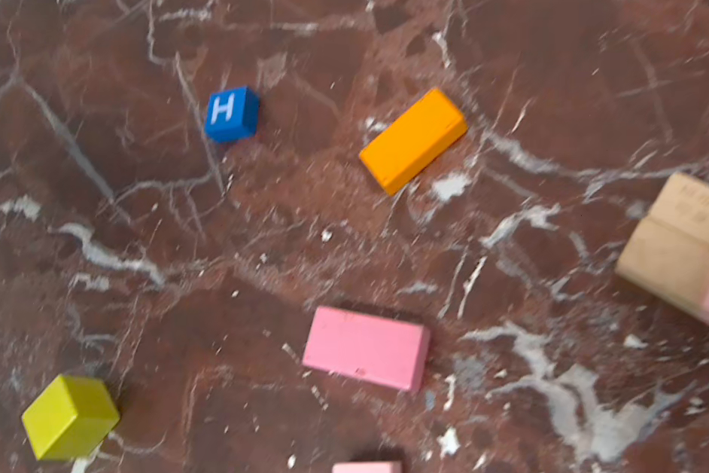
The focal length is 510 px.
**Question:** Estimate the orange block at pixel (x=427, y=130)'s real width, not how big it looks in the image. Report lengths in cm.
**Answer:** 3.1 centimeters

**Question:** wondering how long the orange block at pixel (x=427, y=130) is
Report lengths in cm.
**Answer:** 5.8 centimeters

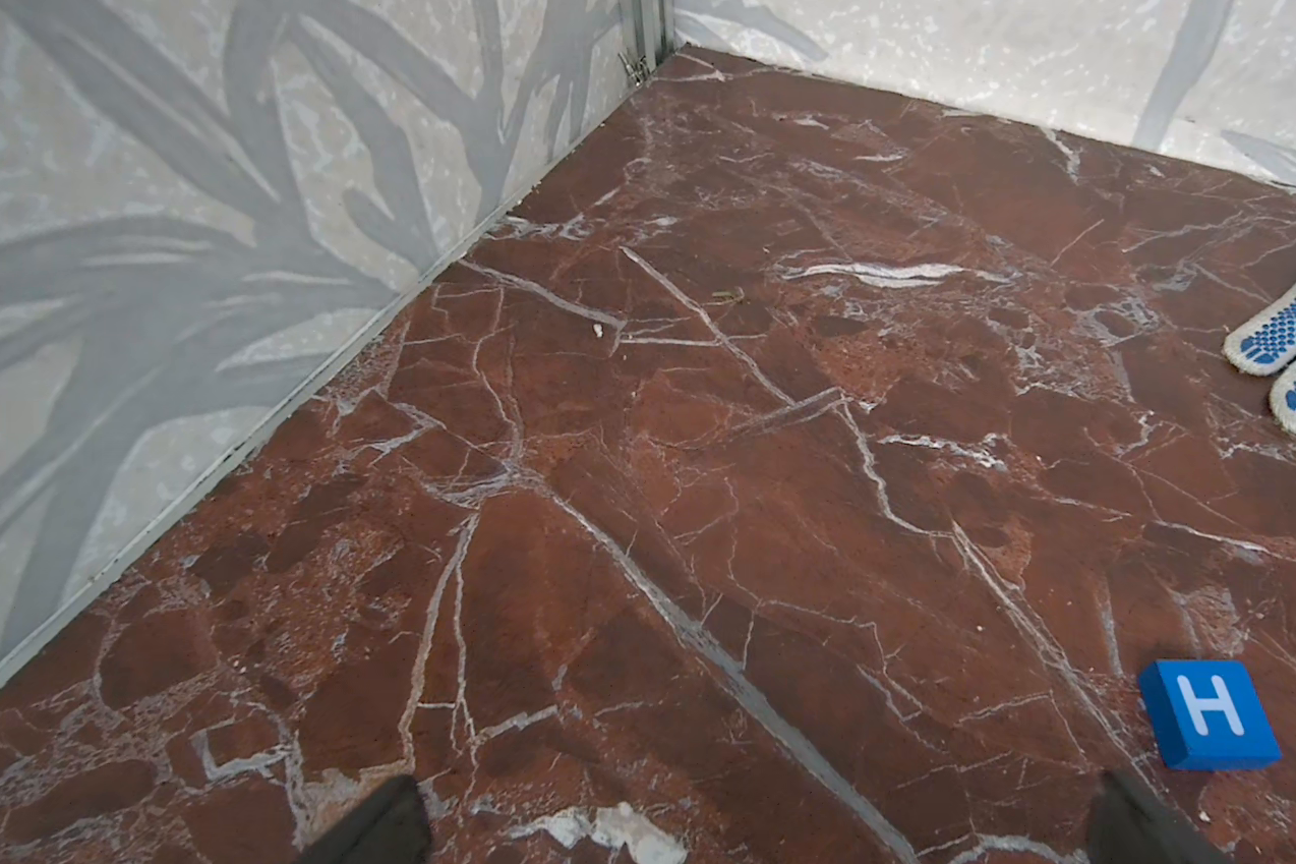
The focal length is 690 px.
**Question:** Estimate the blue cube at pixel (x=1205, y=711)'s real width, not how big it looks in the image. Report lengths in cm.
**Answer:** 3.4 centimeters

